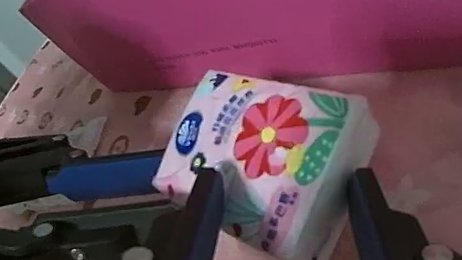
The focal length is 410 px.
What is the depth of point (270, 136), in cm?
12.5
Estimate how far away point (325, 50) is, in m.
0.188
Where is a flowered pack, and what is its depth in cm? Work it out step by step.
Location: (285, 148)
Edge pixels: (235, 236), (295, 85)
Span in the image = √((295 − 235)² + (236 − 85)²) = 162 px
Real span ≈ 5.1 cm
Distance = focal length × real span ÷ span in the image = 410 × 5.1 ÷ 162 = 12.9 cm
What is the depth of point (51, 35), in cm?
26.4
